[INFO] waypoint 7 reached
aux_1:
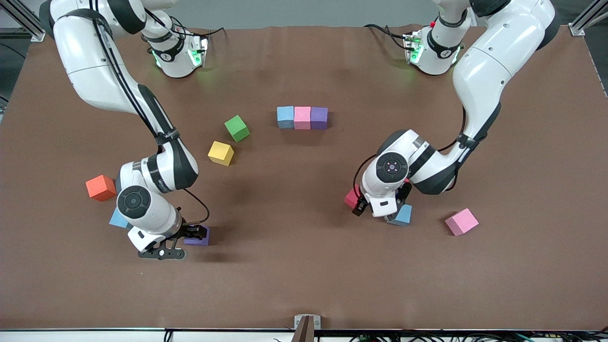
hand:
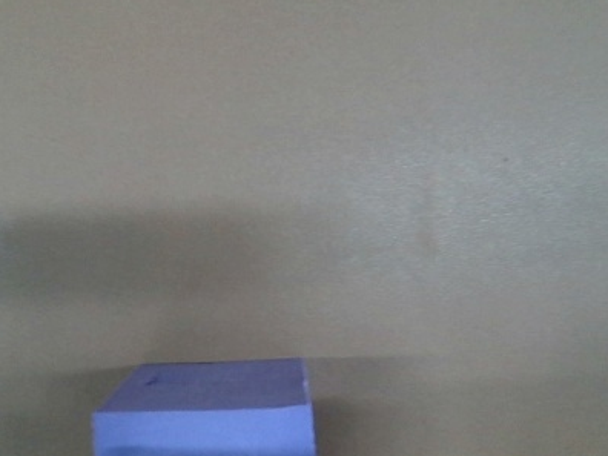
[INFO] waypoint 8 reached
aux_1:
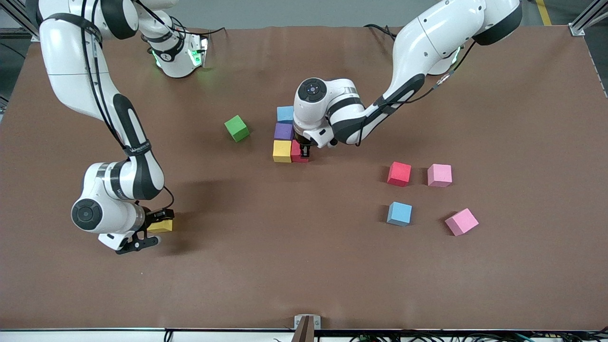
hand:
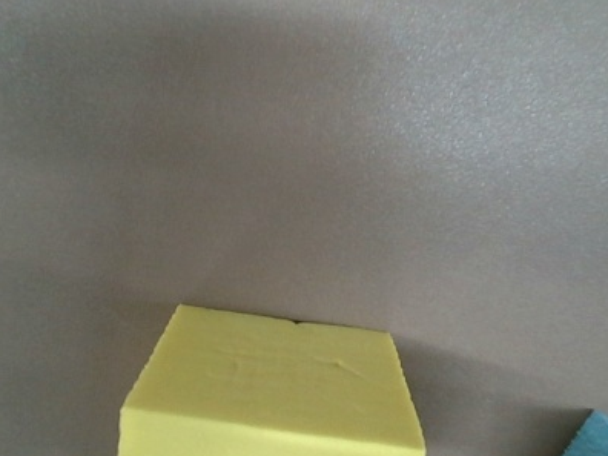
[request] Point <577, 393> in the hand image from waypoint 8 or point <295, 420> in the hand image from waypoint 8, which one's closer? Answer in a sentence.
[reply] In the comparison between point <295, 420> in the hand image from waypoint 8 and point <577, 393> in the hand image from waypoint 8, the closer to the camera is point <295, 420> in the hand image from waypoint 8.
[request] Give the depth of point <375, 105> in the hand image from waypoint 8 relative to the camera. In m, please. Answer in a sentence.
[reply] The camera depth at point <375, 105> in the hand image from waypoint 8 is 0.157 m.
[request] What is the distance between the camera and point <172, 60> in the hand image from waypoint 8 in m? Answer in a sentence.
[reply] The depth of point <172, 60> in the hand image from waypoint 8 is 0.154 m.
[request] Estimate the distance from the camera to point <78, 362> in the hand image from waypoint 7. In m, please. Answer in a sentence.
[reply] The depth of point <78, 362> in the hand image from waypoint 7 is 0.210 m.
